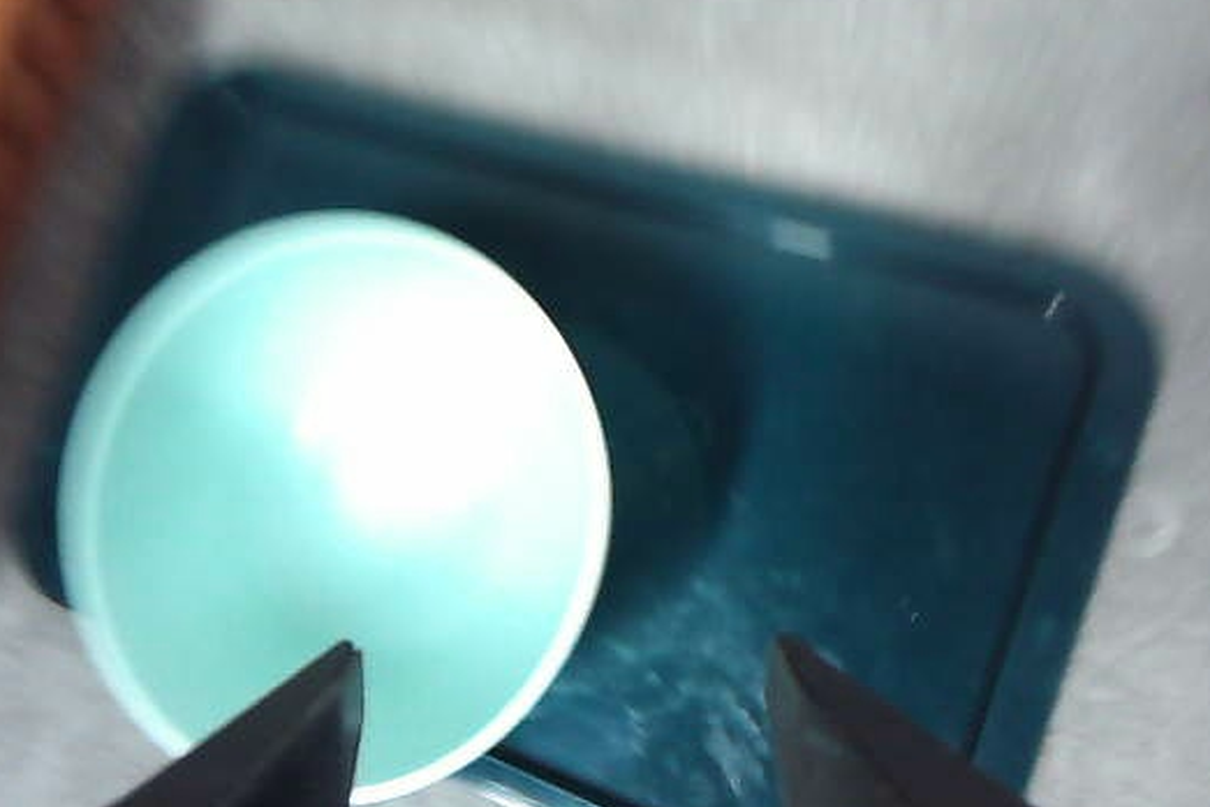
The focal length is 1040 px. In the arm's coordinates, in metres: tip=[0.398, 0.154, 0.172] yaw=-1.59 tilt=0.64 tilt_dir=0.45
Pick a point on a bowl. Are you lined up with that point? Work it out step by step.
Bowl: at (336, 486)
Spot straight below the gripper: (737, 652)
Offset right in the picture ≈ -0.101 m
Offset up in the picture ≈ 0.041 m
Picture right, in the arm's axes = (cos(yaw), sin(yaw)) = (cos(-1.59), sin(-1.59)) = (-0.019, -1.000)
Picture up, in the arm's axes = (-sin(yaw), cos(yaw)) = (1.000, -0.019)
Move = offset right × picture right + offset up × picture up = -0.101 × (-0.019, -1.000) + 0.041 × (1.000, -0.019) = (0.043, 0.100) m
New position = tip + move = (0.398, 0.154) + (0.043, 0.100) = (0.441, 0.254) m
Length of the move = √(0.043² + 0.100²) = 0.109 m
Lined up (within 0.02 m)? 0.109 ≥ 0.02, so no
